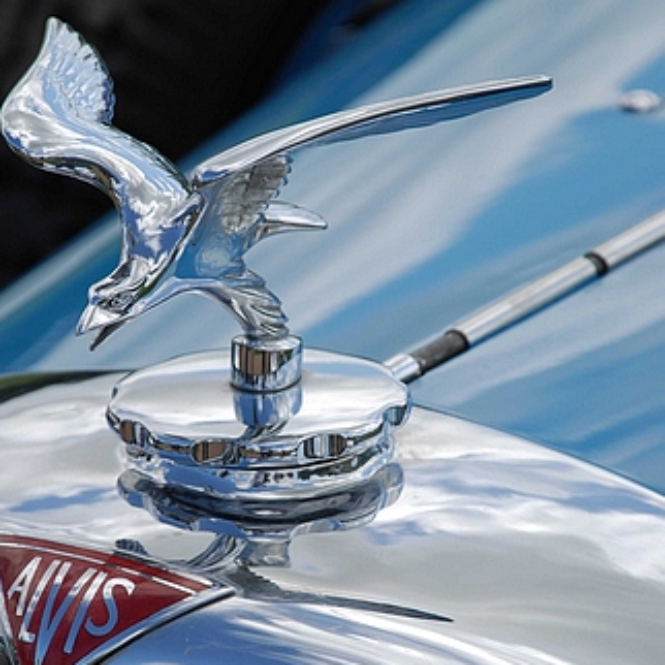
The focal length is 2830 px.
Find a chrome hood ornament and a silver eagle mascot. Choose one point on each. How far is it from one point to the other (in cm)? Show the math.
Chrome hood ornament: at (207, 250), depth ~ 80.1 cm
Silver eagle mascot: at (199, 201), depth ~ 79.1 cm
Gap in the image plane ~ 1.3 cm
Depth gap = 80.1 - 79.1 = 1.0 cm
Total distance = sqrt(gap in the image plane**2 + depth gap**2) = sqrt(1.3**2 + 1.0**2) = 1.6 cm
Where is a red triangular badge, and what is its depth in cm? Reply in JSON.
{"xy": [81, 604], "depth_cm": 78.3}
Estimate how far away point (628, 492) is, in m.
0.816
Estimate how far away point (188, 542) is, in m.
0.796
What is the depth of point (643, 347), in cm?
89.9
